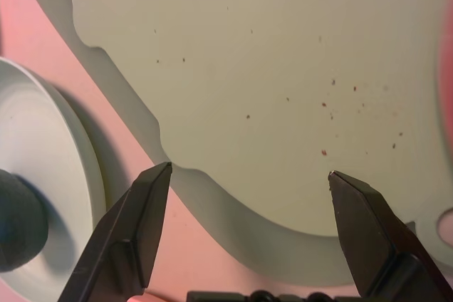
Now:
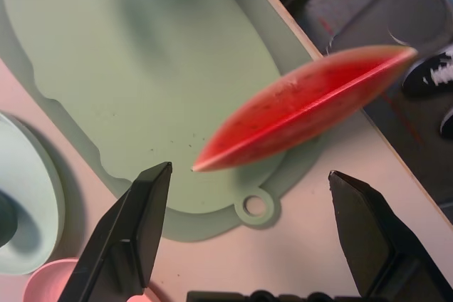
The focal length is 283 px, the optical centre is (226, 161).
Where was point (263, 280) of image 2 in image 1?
out of view
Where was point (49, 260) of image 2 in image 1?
hidden
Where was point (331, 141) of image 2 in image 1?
out of view
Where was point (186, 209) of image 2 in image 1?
[305, 226]
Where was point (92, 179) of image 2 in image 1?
hidden
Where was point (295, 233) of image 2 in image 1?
out of view
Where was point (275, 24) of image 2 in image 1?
out of view
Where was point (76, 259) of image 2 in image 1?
hidden
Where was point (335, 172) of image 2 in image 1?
on the gripper
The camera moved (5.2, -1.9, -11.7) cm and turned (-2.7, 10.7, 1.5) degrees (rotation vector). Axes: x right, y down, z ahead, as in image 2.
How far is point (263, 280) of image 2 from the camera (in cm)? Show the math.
In image 1: out of view, so can't triangulate
Depth by eye ≈ 26.5 cm
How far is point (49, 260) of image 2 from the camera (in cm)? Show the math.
In image 1: hidden, so can't triangulate
Depth by eye ≈ 32.9 cm
